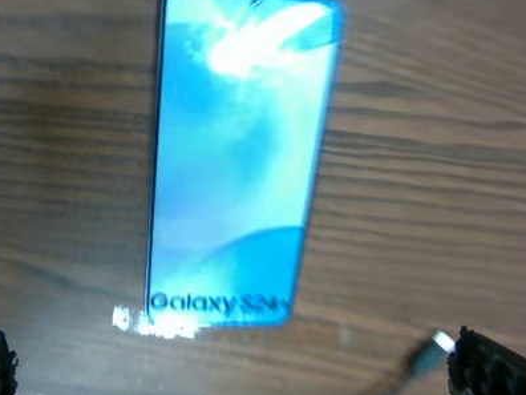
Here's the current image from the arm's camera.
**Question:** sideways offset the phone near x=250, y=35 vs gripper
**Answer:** right: 0.013 meters

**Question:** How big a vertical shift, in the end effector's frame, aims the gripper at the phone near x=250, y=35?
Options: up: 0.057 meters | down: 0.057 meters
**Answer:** up: 0.057 meters

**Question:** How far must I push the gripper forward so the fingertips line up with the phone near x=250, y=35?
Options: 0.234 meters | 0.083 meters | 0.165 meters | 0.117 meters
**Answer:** 0.117 meters

